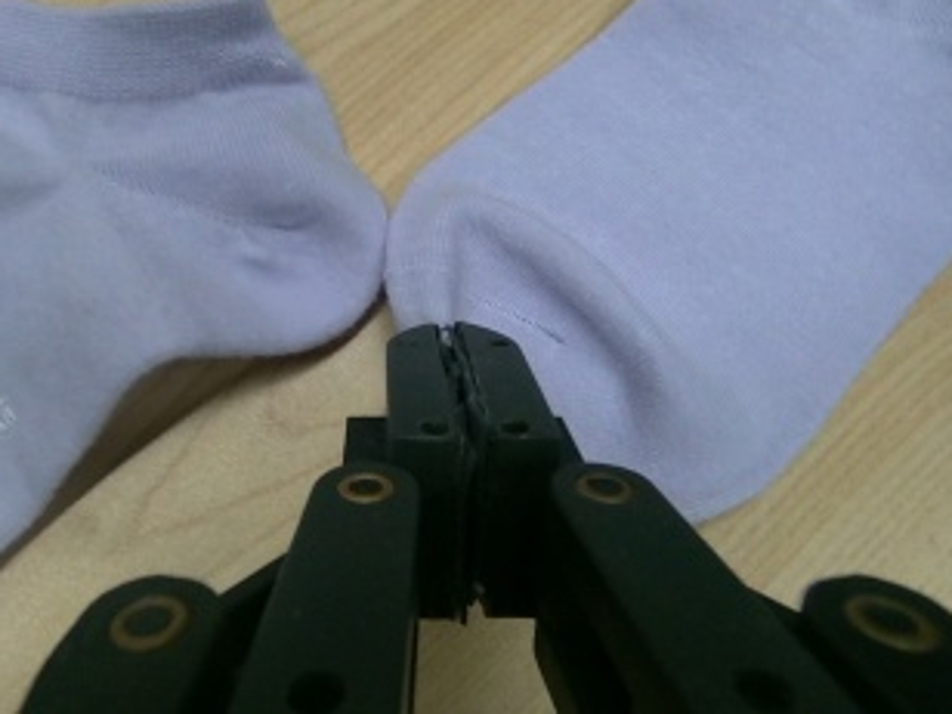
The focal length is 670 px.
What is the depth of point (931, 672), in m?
0.05
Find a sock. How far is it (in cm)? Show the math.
Position in the image: (703, 211)
Edge pixels: (591, 43), (901, 313)
Apparent size = √((901 − 591)² + (313 − 43)²) = 411 px
Physical size ≈ 8.2 cm
Depth = focal length × physical size ÷ apparent size = 670 × 8.2 ÷ 411 = 13.4 cm
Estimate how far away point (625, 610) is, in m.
0.05
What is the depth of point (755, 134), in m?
0.13
